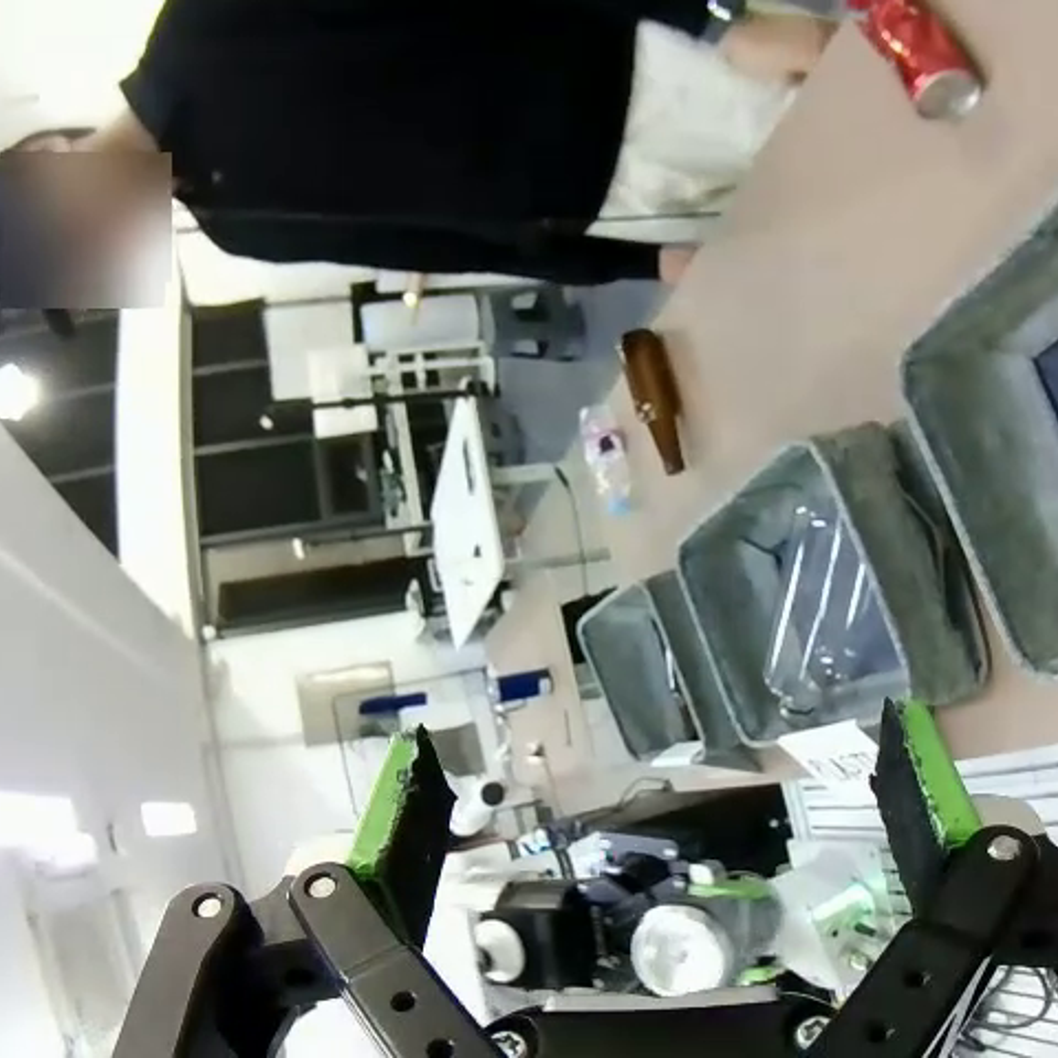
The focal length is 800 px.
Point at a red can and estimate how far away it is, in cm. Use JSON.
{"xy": [915, 56], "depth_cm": 46.0}
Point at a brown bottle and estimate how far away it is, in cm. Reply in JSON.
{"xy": [655, 395], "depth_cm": 97.9}
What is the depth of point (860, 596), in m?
0.700
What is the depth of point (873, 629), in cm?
68.6
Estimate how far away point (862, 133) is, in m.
0.586
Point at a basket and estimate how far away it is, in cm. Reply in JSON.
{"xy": [970, 382], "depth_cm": 48.5}
